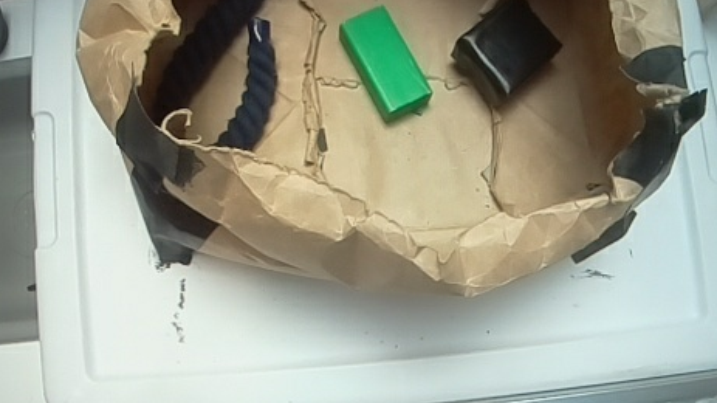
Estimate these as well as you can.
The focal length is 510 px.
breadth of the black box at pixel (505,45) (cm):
4.9
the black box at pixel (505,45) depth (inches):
10.9
